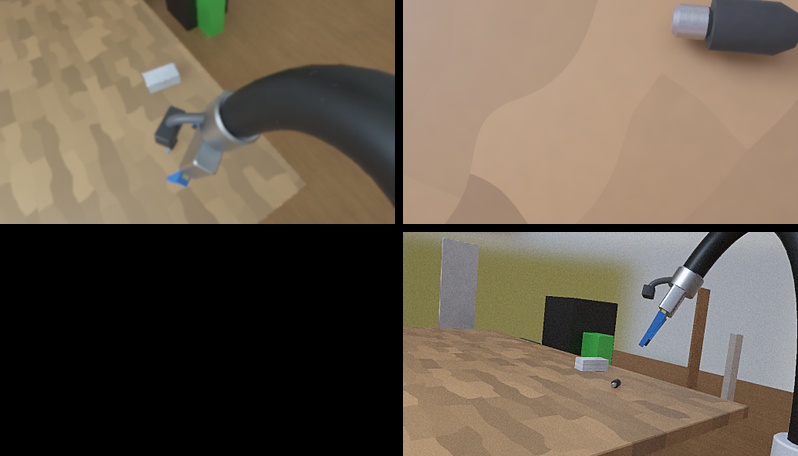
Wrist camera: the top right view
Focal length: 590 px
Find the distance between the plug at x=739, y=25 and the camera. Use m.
Depth: 0.211 m.
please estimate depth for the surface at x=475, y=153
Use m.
The camera is 0.226 m from the surface at x=475, y=153.
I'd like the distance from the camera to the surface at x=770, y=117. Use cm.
Its depth is about 22.6 cm.
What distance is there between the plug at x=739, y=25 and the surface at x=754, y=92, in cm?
Roughly 3.0 cm.
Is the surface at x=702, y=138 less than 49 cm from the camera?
yes
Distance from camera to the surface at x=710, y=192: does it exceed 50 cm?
no
